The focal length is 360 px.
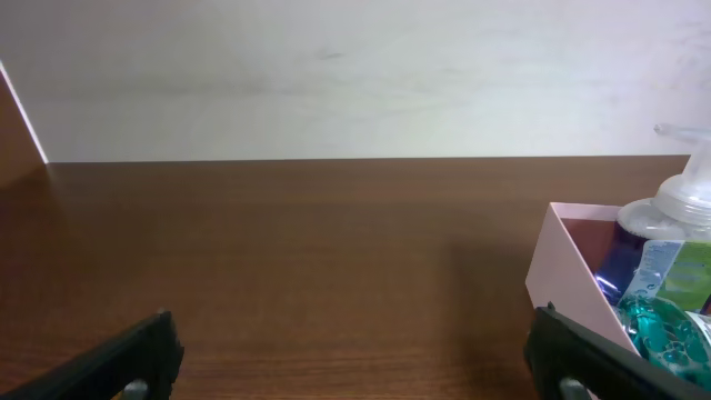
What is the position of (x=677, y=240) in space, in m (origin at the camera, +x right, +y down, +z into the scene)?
(0.229, 0.028, 0.255)

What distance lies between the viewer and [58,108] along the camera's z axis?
0.591 meters

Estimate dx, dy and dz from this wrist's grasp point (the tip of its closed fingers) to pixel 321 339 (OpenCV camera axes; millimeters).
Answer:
(-29, 81, 204)

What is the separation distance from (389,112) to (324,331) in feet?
1.291

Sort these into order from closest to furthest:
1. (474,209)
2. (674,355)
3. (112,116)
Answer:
(674,355) < (474,209) < (112,116)

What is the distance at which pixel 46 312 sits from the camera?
12.95 inches

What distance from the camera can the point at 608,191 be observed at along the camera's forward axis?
0.517 m

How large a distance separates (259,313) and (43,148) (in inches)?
22.92

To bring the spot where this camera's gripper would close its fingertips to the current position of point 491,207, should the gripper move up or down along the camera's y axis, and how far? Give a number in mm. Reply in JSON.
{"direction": "up", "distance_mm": 25}

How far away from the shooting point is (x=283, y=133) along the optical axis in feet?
2.005

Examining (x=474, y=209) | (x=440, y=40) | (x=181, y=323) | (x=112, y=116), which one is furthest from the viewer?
(x=112, y=116)

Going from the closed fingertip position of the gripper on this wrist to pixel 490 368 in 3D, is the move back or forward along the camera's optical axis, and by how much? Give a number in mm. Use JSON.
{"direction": "forward", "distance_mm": 178}

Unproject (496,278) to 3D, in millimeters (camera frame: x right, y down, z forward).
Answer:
(139, 77, 360)

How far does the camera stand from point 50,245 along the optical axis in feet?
1.385

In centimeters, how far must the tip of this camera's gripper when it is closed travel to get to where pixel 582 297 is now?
21.2

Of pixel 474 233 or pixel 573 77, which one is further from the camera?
pixel 573 77

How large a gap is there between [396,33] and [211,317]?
453mm

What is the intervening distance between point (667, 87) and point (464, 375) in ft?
1.957

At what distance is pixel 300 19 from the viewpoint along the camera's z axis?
20.70 inches

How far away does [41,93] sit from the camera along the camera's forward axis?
57.8cm

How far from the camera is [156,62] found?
555 millimetres

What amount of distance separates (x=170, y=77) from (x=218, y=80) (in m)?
0.075

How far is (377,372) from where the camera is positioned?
0.272 metres

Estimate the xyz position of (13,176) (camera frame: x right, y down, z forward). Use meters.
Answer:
(-0.558, -0.040, 0.581)

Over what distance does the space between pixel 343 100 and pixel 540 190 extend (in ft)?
1.083

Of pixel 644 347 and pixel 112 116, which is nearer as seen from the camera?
pixel 644 347

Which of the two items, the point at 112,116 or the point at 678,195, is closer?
the point at 678,195
